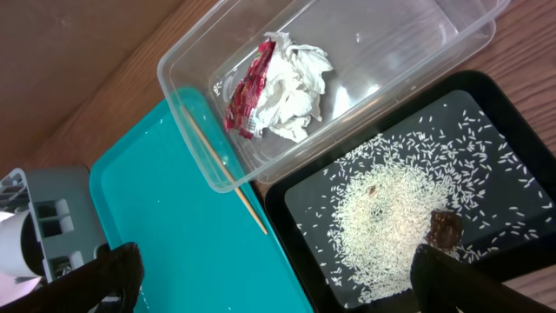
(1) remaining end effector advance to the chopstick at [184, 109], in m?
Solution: Looking down the gripper's axis, the fingertips are behind the chopstick at [184, 109] by 0.254 m.
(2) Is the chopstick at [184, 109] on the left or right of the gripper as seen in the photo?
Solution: From the hand's current position, the chopstick at [184, 109] is to the left.
